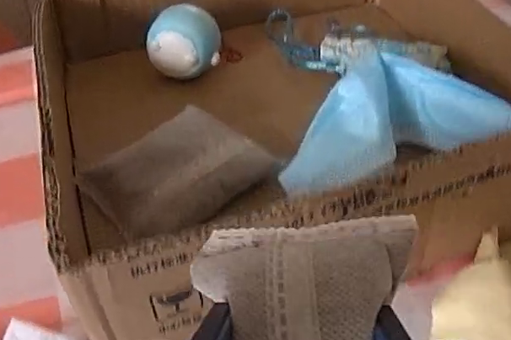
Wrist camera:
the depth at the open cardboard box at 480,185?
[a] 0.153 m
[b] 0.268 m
b
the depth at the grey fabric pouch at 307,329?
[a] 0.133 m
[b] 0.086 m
a
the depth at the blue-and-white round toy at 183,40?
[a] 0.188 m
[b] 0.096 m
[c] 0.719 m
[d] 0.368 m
d
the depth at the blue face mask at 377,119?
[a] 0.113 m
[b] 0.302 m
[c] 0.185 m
b
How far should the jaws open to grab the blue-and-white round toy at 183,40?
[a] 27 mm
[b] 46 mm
b
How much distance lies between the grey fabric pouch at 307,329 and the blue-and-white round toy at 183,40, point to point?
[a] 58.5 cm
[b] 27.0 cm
b
